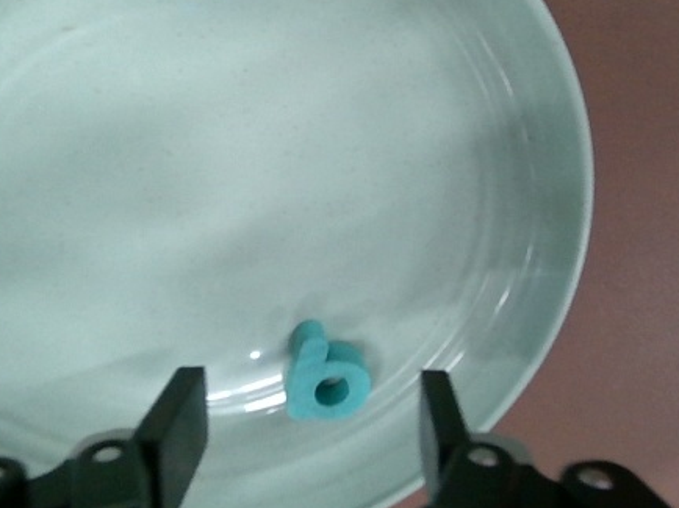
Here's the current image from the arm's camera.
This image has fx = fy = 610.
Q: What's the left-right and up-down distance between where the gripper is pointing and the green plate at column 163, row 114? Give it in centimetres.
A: left: 3.5 cm; up: 7.7 cm
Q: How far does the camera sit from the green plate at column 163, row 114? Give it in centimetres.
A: 14.3 cm
